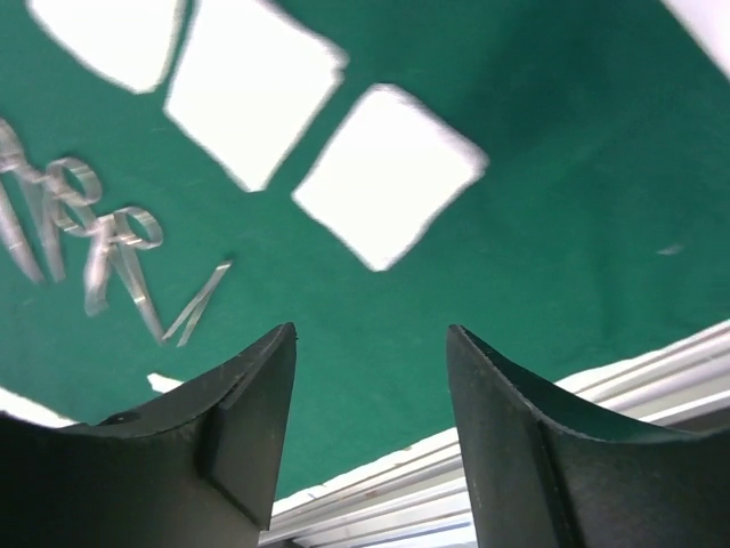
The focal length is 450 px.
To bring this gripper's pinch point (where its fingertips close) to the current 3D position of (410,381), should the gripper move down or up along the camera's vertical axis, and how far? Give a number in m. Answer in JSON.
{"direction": "down", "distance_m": 0.044}

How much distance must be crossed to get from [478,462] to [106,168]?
219 mm

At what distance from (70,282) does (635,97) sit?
0.340m

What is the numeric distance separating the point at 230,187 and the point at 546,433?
18.2 centimetres

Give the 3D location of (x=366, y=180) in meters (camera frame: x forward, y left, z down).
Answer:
(0.187, 0.003, -0.042)

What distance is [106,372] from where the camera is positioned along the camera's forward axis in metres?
0.389

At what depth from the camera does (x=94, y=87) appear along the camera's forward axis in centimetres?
19.0

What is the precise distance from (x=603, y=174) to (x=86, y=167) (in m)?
0.238

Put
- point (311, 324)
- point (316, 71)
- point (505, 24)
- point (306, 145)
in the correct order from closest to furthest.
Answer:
point (505, 24) → point (316, 71) → point (306, 145) → point (311, 324)

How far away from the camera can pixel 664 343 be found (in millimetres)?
203

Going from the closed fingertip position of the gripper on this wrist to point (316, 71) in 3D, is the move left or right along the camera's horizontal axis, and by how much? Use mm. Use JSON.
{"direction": "left", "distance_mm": 19}

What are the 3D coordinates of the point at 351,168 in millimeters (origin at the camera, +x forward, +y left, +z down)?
(185, 9, -46)

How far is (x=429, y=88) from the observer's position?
0.508 feet

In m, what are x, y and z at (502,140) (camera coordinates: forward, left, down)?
(0.161, -0.046, -0.050)

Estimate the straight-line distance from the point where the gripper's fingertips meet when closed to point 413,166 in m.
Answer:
0.071

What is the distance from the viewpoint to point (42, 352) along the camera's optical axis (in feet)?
1.303

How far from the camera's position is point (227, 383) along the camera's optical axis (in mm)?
94

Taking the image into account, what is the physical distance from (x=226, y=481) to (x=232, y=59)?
0.486 feet

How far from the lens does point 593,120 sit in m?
0.148

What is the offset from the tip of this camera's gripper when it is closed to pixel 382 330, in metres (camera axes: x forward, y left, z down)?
(0.101, -0.006, 0.009)

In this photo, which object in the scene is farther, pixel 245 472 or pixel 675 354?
pixel 675 354

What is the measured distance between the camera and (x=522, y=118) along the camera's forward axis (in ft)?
0.503

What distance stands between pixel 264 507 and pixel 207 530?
3.6 cm

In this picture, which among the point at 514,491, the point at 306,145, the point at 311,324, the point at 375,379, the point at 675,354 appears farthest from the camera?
the point at 375,379

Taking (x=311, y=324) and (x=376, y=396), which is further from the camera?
(x=376, y=396)

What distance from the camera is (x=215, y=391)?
0.090 metres

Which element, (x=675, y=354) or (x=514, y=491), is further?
(x=675, y=354)
